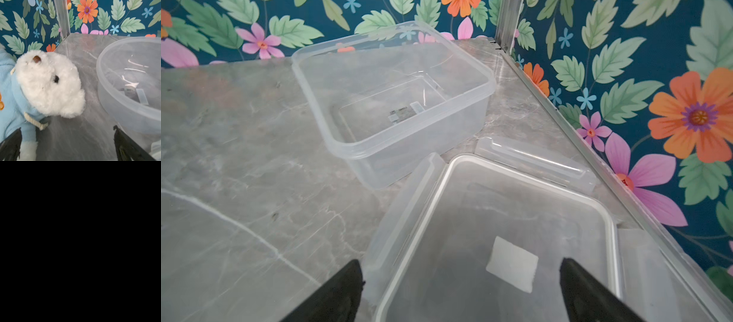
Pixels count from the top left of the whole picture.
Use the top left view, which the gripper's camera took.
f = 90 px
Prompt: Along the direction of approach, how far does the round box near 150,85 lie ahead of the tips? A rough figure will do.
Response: Estimated 11 centimeters.

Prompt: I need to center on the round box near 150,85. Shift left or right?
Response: From what I can see, right.

